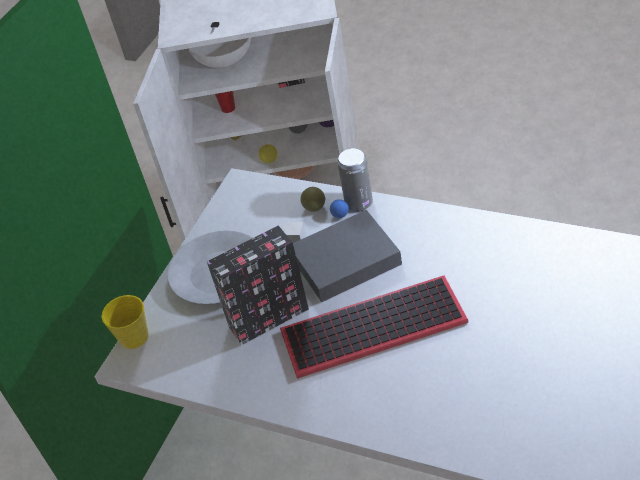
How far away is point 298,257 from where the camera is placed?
2086 millimetres

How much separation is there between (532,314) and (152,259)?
3.810ft

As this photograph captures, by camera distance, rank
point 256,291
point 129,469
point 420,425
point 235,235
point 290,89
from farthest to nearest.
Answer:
1. point 290,89
2. point 129,469
3. point 235,235
4. point 256,291
5. point 420,425

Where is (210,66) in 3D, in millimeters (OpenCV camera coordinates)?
(-334, -529, 2982)

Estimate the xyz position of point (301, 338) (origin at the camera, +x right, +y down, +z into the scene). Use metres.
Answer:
(-0.037, 0.198, 1.962)

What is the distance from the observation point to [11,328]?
218.4 cm

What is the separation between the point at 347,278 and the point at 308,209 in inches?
9.88

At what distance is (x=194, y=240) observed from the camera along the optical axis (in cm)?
220.1

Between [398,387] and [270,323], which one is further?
[270,323]

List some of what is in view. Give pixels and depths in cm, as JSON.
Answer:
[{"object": "cube", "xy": [294, 231], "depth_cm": 214.6}, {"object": "jar", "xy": [355, 179], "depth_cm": 214.3}]

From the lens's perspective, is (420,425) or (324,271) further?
(324,271)

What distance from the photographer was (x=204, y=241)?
2201 mm

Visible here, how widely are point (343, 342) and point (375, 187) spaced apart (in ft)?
5.56

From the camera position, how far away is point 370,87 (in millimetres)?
4004

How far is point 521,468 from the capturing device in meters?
1.71

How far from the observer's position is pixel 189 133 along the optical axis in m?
3.05

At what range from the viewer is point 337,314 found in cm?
199.2

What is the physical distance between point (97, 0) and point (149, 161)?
4.445 ft
